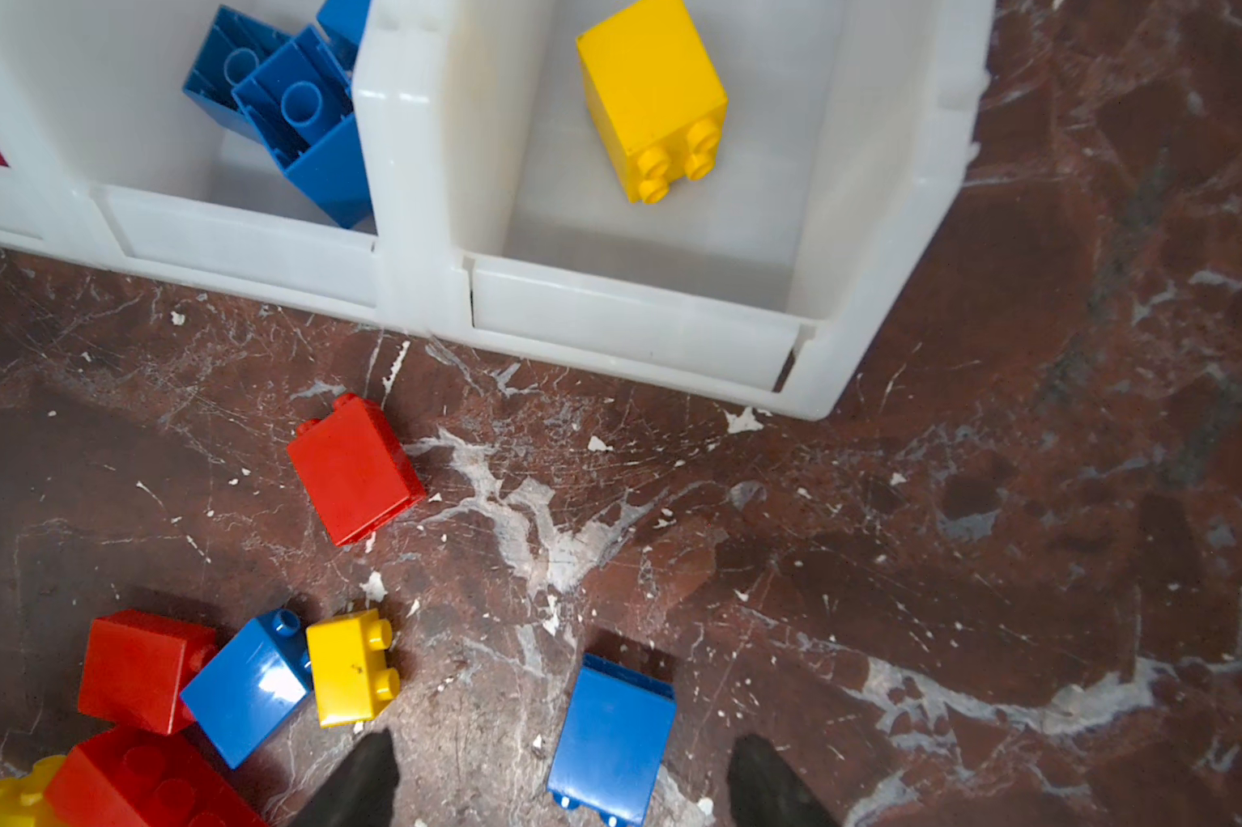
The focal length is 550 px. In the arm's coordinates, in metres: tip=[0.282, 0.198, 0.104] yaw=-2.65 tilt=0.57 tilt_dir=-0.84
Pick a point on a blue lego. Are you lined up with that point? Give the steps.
Blue lego: pixel (620, 714)
Spot straight below the gripper: (590, 625)
Error right in the picture ~ 0.011 m
Error up in the picture ~ -0.022 m
Picture right, in the arm's axes = (cos(yaw), sin(yaw)) = (cos(-2.65), sin(-2.65)) = (-0.882, -0.472)
Picture up, in the arm's axes = (-sin(yaw), cos(yaw)) = (0.472, -0.882)
Move = error right * picture right + error up * picture up = 0.011 * (-0.882, -0.472) + (-0.022) * (0.472, -0.882) = (-0.020, 0.014) m
Goal = tip + move = (0.282, 0.198) + (-0.020, 0.014) = (0.262, 0.212) m
Distance to move = sqrt((-0.020)**2 + 0.014**2) = 0.024 m
Lined up (within 0.02 m)? 0.024 >= 0.02, so no
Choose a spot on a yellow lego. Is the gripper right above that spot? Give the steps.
Yellow lego: pixel (652, 83)
Spot straight below the gripper: (590, 625)
Error right in the picture ~ 0.023 m
Error up in the picture ~ 0.155 m
Picture right, in the arm's axes = (cos(yaw), sin(yaw)) = (cos(-2.65), sin(-2.65)) = (-0.882, -0.472)
Picture up, in the arm's axes = (-sin(yaw), cos(yaw)) = (0.472, -0.882)
Move = error right * picture right + error up * picture up = 0.023 * (-0.882, -0.472) + 0.155 * (0.472, -0.882) = (0.053, -0.148) m
Goal = tip + move = (0.282, 0.198) + (0.053, -0.148) = (0.335, 0.050) m
Distance to move = sqrt(0.053**2 + (-0.148)**2) = 0.157 m
Lined up (within 0.02 m)? 0.157 >= 0.02, so no
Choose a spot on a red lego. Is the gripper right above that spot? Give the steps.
Red lego: pixel (345, 451)
Spot straight below the gripper: (590, 625)
Error right in the picture ~ -0.082 m
Error up in the picture ~ 0.056 m
Picture right, in the arm's axes = (cos(yaw), sin(yaw)) = (cos(-2.65), sin(-2.65)) = (-0.882, -0.472)
Picture up, in the arm's axes = (-sin(yaw), cos(yaw)) = (0.472, -0.882)
Move = error right * picture right + error up * picture up = -0.082 * (-0.882, -0.472) + 0.056 * (0.472, -0.882) = (0.099, -0.011) m
Goal = tip + move = (0.282, 0.198) + (0.099, -0.011) = (0.381, 0.187) m
Distance to move = sqrt(0.099**2 + (-0.011)**2) = 0.100 m
Lined up (within 0.02 m)? 0.100 >= 0.02, so no
